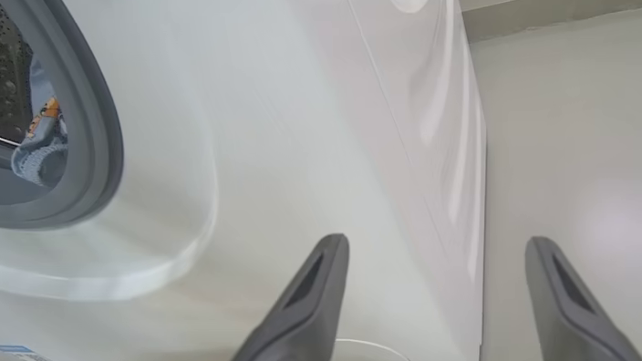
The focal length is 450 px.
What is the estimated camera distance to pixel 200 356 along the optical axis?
0.492 meters

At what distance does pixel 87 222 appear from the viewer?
384mm

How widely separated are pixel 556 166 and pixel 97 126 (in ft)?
1.791

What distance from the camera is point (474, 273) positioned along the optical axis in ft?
1.504

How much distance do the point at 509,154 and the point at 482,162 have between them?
67mm

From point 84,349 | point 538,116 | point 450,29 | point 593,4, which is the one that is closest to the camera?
point 450,29

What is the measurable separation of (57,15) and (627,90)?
2.368 feet

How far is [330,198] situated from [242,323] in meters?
0.202

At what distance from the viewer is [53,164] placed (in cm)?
36.6

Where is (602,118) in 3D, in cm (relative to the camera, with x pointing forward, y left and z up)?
(60.2, -42.8, 9.6)

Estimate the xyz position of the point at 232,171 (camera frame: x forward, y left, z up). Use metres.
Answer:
(0.266, 0.047, 0.005)

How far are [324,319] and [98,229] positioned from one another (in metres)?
0.357

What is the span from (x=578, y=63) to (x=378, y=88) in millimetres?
647

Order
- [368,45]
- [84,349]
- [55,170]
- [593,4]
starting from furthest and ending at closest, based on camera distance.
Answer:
[593,4]
[84,349]
[55,170]
[368,45]

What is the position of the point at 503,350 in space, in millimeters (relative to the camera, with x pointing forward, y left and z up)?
(436, -190, -180)

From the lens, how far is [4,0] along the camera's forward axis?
0.239 m

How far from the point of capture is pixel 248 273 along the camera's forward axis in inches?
13.54

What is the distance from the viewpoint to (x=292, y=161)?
0.811ft

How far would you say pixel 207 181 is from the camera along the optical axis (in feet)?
0.955

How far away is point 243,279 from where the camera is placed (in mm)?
351

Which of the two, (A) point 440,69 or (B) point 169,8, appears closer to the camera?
(B) point 169,8

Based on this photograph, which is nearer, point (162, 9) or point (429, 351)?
point (162, 9)

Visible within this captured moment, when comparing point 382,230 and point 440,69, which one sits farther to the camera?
point 440,69
